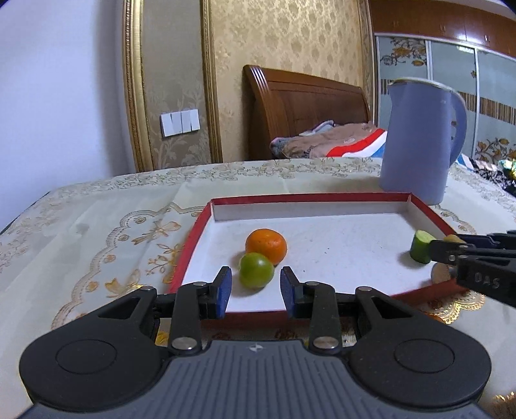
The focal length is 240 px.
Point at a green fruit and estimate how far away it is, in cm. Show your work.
Pixel: (255, 268)
Opposite edges: (256, 252), (256, 288)
Size in the image = 288 - 252 = 36 px
True size ≈ 3.3 cm
Distance from the camera = focal length · true size / size in the image = 240 · 3.3 / 36 = 22.0 cm
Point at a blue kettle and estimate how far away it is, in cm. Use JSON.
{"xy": [420, 153], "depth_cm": 35.2}
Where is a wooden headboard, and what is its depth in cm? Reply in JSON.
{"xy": [291, 102], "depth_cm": 130.4}
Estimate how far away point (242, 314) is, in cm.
16.5
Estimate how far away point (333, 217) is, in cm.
33.7
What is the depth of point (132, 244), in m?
0.303
